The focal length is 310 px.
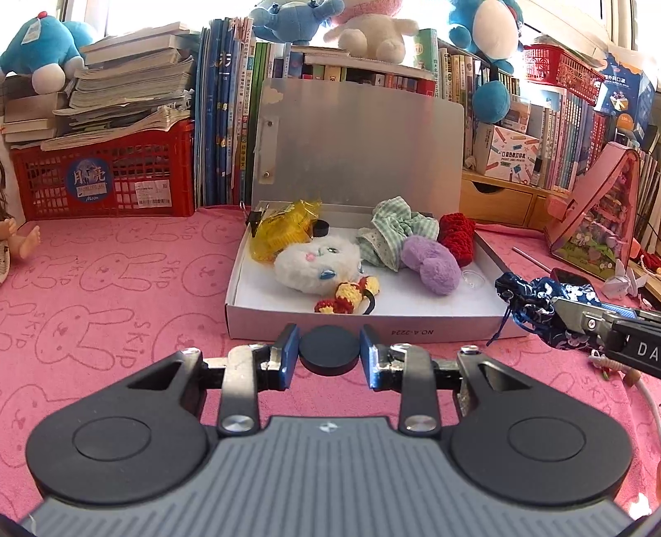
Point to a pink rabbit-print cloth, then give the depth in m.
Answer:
(103, 289), 0.262 m

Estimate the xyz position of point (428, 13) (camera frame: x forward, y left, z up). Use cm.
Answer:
(43.2, -19.1, 47.5)

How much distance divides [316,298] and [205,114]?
0.30m

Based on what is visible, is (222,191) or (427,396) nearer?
(427,396)

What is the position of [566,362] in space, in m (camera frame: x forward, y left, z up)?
(0.241, -0.249, -0.108)

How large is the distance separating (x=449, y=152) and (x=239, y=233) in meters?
0.34

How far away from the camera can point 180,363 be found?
0.280 feet

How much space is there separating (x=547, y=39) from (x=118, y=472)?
31.56 inches

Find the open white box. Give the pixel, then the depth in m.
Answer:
[392, 299], 0.308 m

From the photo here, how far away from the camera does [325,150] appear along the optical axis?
0.43 metres

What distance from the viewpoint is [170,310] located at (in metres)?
0.26

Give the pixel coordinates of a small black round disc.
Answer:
(329, 352)

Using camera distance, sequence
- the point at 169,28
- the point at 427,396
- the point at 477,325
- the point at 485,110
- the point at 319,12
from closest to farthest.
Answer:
the point at 427,396, the point at 477,325, the point at 169,28, the point at 319,12, the point at 485,110

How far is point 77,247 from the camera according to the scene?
1.053 ft

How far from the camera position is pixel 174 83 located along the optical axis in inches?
12.91

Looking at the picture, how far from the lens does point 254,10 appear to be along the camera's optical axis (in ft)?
1.15

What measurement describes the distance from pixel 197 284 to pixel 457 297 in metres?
0.28

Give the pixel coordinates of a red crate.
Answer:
(103, 174)

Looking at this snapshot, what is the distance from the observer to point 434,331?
0.24 meters

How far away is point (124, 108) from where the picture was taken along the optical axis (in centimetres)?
30.8

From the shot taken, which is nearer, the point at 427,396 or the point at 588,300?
the point at 427,396
